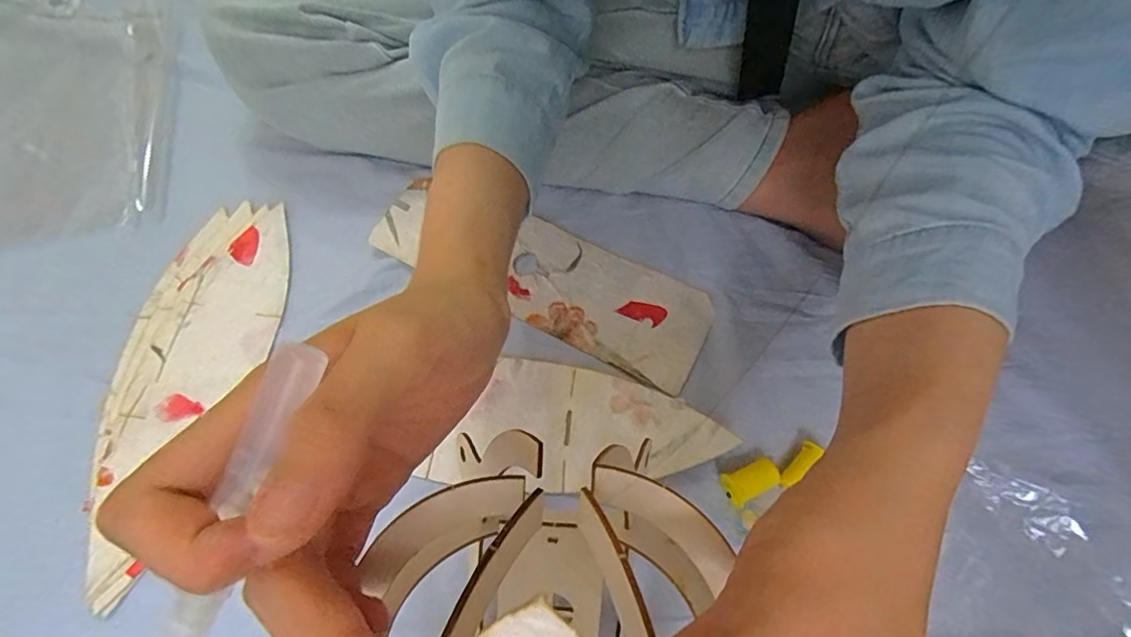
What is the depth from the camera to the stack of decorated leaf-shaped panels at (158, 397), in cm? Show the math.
Opposite edges: (284, 207), (87, 552)
True size across the line of sight ≈ 27.8 cm
Size in the image = √((284 - 87)² + (552 - 207)²) = 397 px
Focal length ≈ 540 px
Distance = focal length · true size / size in the image = 540 · 27.8 / 397 = 37.8 cm
